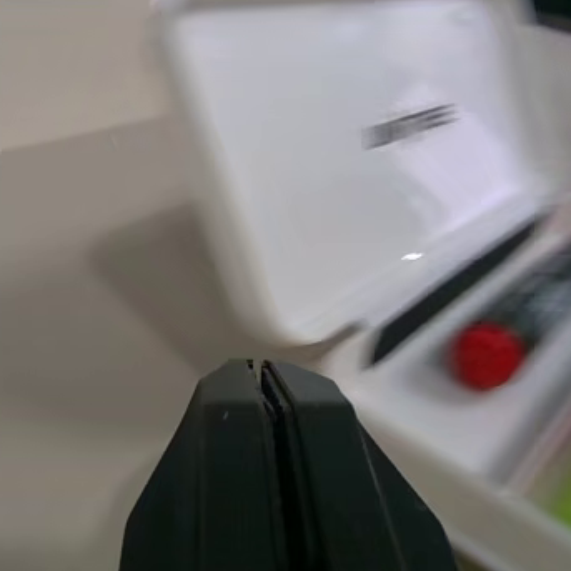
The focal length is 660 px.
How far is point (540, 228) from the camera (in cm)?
28.3
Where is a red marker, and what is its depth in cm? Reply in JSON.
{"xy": [490, 350], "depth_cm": 18.7}
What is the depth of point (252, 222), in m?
0.17
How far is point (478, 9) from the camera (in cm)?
26.2
